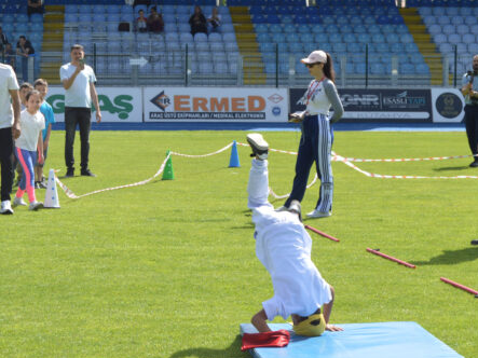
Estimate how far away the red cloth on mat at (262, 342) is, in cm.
579.3
